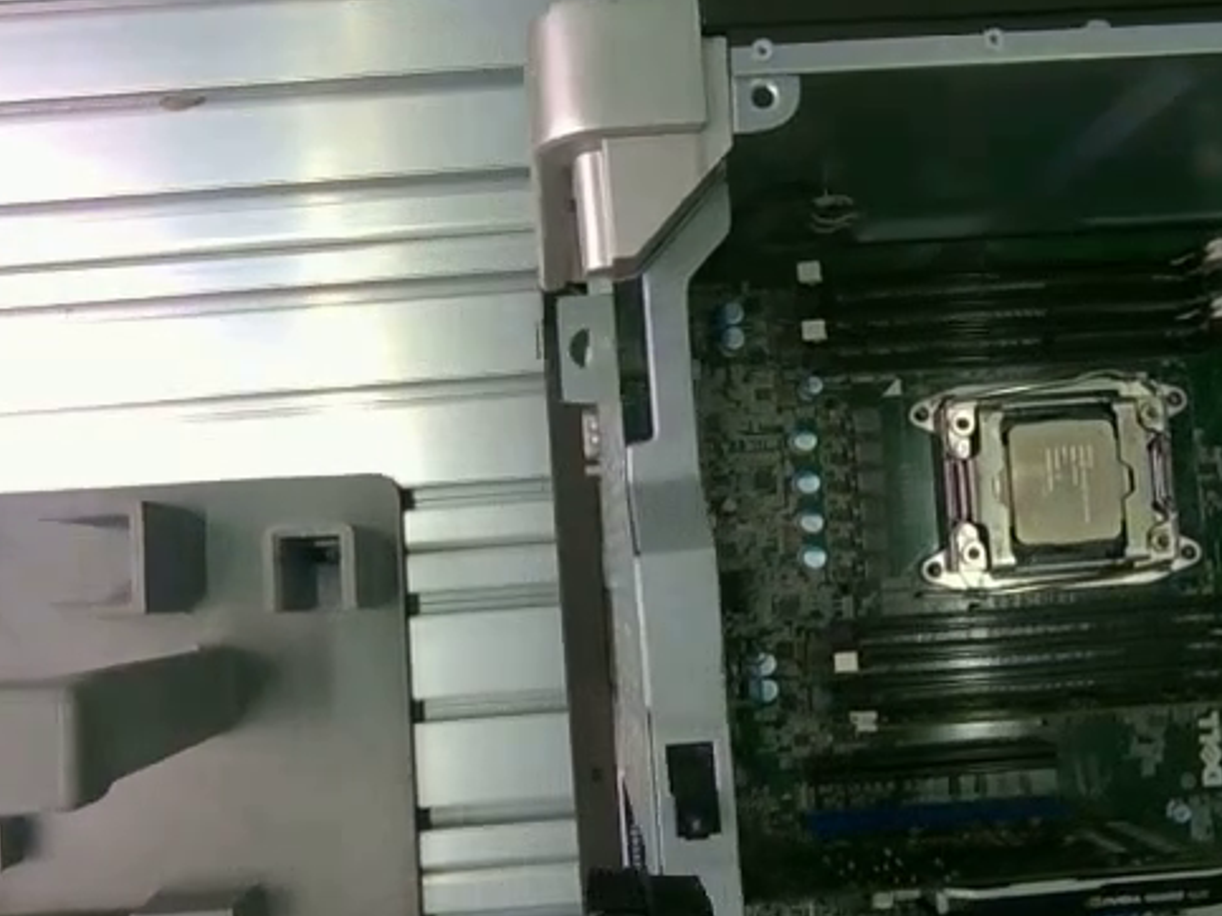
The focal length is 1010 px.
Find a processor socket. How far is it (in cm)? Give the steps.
Location: (1053, 469)
Edge pixels: (941, 491), (1169, 476)
Span in the image = √((1169 − 941)² + (491 − 476)²) = 228 px
Real span ≈ 8.3 cm
Distance = focal length × real span / span in the image = 1010 × 8.3 / 228 = 36.8 cm
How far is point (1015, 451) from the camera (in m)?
0.354
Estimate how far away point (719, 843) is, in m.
0.205
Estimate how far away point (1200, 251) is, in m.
0.353
